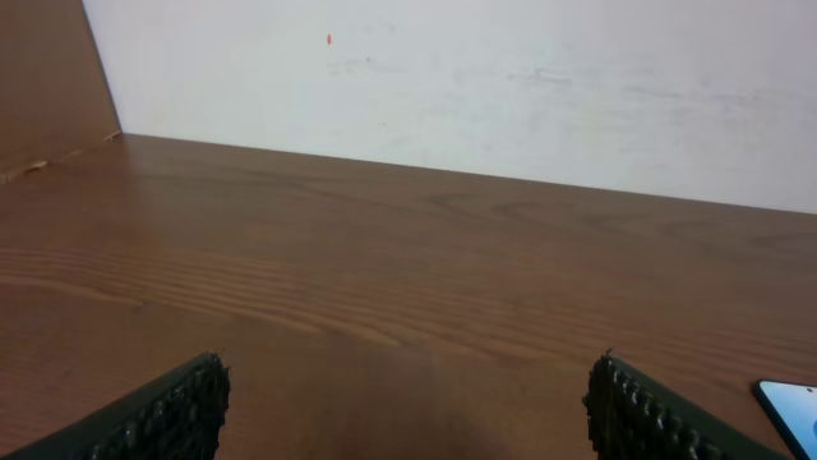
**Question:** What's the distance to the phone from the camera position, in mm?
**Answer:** 292 mm.

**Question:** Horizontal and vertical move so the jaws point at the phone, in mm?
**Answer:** 267 mm right, 165 mm down.

